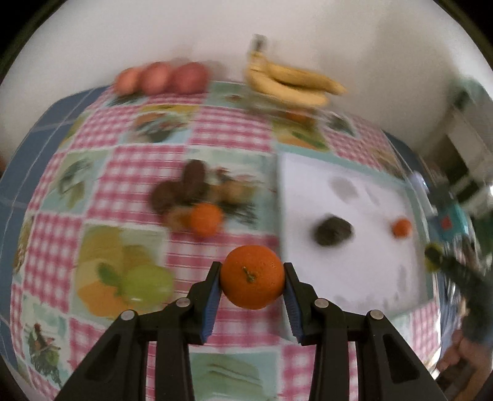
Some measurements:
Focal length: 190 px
**narrower than 20 mm, the orange seen at (252, 272)?**
nope

**Where along the depth axis is the green fruit seen at (146, 286), counting from the camera?**
134 mm from the camera.

**Which is nearer to the camera, would you say: the dark wrinkled avocado seen at (334, 230) or the orange seen at (252, 272)?**
It's the orange.

